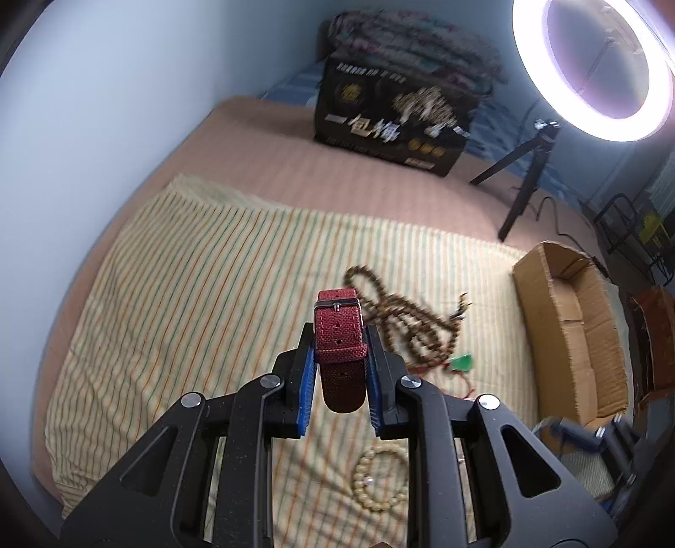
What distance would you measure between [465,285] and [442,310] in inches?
1.99

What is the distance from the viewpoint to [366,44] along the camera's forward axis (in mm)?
716

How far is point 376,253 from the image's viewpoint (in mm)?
278

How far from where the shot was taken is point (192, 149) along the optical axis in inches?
13.22

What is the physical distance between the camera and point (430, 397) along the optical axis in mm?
69

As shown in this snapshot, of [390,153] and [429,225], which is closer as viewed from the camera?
[429,225]

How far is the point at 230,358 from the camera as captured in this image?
7.62 inches

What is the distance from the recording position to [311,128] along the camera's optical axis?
41.0cm

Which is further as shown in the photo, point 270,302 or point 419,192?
point 419,192

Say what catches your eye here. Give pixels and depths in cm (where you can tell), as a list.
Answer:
- green pendant (462, 363): 22.0 cm
- striped cloth (190, 304): 21.1 cm
- long brown bead necklace (405, 321)
- ring light (591, 68)
- dark red woven watch strap (340, 342): 10.0 cm
- tripod (534, 168): 27.6 cm

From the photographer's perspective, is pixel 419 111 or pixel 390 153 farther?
pixel 390 153

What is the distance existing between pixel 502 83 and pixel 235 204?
44.63 inches

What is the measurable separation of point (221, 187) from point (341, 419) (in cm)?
29.0

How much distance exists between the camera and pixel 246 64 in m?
0.424

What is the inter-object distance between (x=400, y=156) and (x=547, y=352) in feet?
1.130

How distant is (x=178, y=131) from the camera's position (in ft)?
1.082

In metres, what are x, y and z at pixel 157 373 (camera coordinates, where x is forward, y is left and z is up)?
(0.172, 0.157, -0.093)

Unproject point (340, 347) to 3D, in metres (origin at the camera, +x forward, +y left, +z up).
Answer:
(0.098, -0.001, -0.032)
